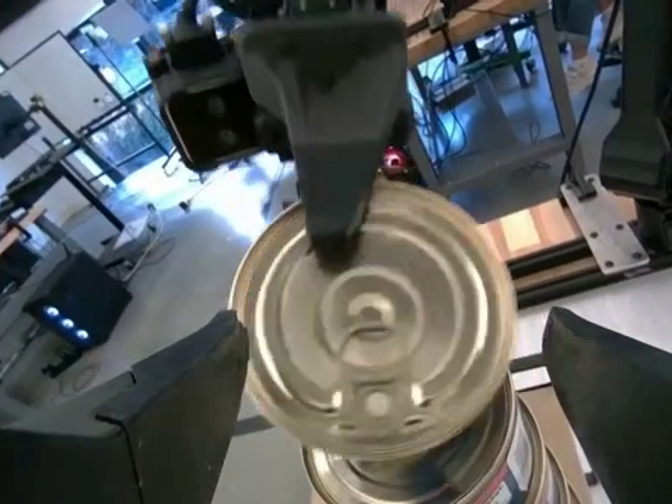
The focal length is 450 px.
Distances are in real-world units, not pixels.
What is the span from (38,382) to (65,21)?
9.977 feet

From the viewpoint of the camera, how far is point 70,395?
269.5cm

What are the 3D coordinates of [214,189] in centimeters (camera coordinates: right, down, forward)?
(-104.4, -53.9, 397.5)

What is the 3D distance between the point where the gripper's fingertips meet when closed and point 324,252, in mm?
44

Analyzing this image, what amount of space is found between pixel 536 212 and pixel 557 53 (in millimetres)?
1177

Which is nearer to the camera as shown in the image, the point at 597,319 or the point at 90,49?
the point at 597,319

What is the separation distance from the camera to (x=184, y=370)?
3.00 inches

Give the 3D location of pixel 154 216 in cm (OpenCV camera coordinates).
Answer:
(-157.3, -31.0, 400.4)

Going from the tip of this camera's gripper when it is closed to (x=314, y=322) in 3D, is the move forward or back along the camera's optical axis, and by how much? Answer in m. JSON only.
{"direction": "forward", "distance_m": 0.033}

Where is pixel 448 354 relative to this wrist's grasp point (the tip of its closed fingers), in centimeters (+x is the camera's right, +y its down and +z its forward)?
(1.9, 1.0, 2.3)

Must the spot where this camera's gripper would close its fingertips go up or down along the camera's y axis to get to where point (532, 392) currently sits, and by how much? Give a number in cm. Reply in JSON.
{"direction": "down", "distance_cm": 8.1}

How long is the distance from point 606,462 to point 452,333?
5.6cm

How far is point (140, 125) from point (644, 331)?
15.708 feet

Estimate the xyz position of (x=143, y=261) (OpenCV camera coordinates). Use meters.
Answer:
(-1.518, 0.073, 3.636)

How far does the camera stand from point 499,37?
2.63 metres

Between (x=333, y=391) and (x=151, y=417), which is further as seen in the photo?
(x=333, y=391)

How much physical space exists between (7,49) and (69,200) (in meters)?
1.35

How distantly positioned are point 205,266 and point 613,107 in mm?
2460

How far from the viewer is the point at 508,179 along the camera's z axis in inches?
80.33

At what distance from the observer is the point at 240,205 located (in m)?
3.46

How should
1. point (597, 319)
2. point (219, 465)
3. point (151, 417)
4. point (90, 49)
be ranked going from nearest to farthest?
point (151, 417) → point (219, 465) → point (597, 319) → point (90, 49)

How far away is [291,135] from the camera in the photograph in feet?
0.49

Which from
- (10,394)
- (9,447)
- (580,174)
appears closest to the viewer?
(9,447)

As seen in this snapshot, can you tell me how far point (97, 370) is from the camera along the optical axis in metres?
2.74

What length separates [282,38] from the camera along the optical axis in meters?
0.15

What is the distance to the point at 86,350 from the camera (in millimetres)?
3009

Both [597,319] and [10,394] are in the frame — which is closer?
[597,319]
